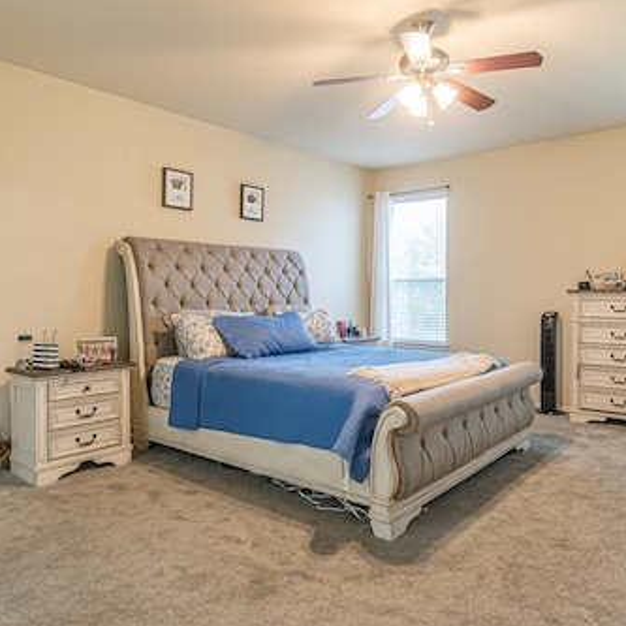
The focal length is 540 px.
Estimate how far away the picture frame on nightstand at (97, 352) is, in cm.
373.0
